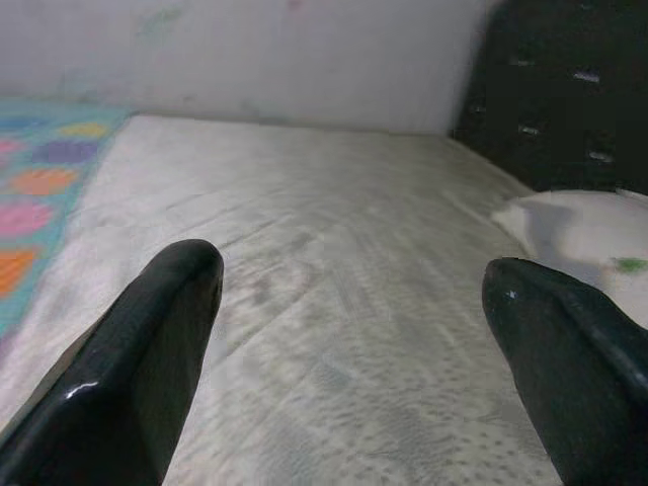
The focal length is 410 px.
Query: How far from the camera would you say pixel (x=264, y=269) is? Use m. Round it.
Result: 0.70 metres
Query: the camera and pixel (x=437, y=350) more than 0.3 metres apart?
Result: Yes
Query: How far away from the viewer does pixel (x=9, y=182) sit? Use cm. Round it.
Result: 82 centimetres
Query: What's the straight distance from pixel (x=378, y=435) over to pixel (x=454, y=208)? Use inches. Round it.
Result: 29 inches
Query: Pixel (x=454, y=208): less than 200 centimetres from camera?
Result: Yes
